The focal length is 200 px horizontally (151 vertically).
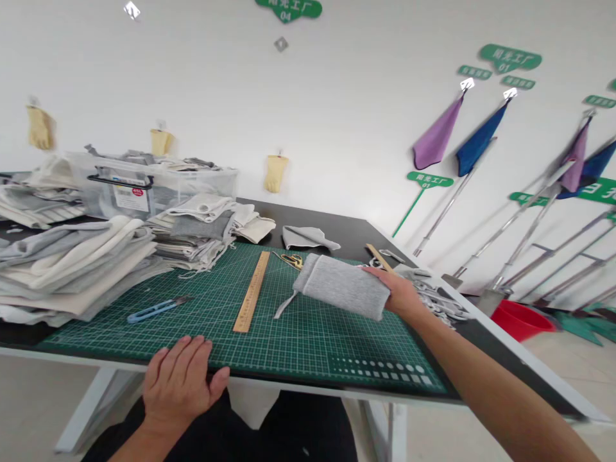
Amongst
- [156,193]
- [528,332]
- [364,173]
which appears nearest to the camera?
[156,193]

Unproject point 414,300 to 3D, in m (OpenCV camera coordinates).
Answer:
(0.173, 0.152, 0.337)

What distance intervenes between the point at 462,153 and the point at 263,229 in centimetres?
137.2

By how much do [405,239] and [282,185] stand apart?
3.597ft

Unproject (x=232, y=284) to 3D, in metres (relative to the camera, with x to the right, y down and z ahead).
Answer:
(-0.185, 0.171, 0.468)

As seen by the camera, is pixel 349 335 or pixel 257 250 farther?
pixel 257 250

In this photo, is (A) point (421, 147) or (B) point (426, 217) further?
(B) point (426, 217)

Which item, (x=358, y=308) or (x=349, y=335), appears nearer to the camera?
(x=358, y=308)

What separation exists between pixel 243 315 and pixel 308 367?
0.158 metres

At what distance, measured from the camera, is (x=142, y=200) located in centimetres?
60.4

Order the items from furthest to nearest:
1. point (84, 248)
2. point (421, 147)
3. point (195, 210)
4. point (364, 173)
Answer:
point (364, 173), point (421, 147), point (195, 210), point (84, 248)

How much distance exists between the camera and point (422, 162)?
1286 mm

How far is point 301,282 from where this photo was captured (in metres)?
0.384

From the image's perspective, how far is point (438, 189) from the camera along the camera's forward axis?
4.761 ft

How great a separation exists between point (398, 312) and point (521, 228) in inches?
77.80

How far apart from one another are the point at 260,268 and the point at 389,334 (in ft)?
1.174

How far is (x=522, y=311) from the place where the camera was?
1607mm

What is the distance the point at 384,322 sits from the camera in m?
0.462

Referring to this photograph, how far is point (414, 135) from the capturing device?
4.126ft

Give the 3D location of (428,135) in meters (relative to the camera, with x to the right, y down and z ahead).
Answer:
(0.710, -0.755, 1.214)

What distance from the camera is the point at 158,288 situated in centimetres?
40.4

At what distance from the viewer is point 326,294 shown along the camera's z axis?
0.361m

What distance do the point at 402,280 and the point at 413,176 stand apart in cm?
132.3
